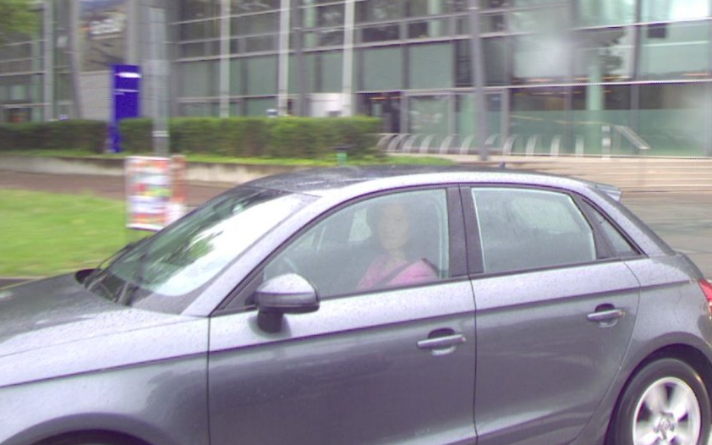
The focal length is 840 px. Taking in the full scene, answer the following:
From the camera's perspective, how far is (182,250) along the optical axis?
4207mm

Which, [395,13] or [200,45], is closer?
[395,13]

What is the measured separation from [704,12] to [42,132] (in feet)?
75.5

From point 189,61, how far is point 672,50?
24806 mm

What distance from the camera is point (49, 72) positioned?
168 feet

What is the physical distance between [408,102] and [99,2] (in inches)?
836

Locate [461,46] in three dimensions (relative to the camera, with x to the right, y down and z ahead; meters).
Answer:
(5.17, -8.30, 40.34)

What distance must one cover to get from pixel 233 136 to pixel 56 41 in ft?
103

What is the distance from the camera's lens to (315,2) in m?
38.0

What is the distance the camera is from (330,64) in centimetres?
3817

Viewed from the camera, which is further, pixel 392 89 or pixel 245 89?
pixel 245 89

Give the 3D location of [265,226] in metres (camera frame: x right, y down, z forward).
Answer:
(-0.39, 0.01, 3.70)

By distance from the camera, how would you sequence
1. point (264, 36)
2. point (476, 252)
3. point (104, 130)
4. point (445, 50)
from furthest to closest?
point (264, 36), point (445, 50), point (104, 130), point (476, 252)

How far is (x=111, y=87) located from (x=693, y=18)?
63.7ft

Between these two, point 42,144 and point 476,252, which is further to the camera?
point 42,144

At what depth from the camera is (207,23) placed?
142ft

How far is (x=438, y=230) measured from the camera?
11.6 ft

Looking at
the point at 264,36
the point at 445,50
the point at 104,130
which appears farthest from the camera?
the point at 264,36

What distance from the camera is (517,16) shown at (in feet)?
102

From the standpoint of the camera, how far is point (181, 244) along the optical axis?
3.67 m

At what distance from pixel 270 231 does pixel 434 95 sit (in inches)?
1231

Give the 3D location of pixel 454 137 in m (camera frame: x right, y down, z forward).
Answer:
(3.98, -3.31, 33.48)

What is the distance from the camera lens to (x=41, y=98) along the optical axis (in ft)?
197
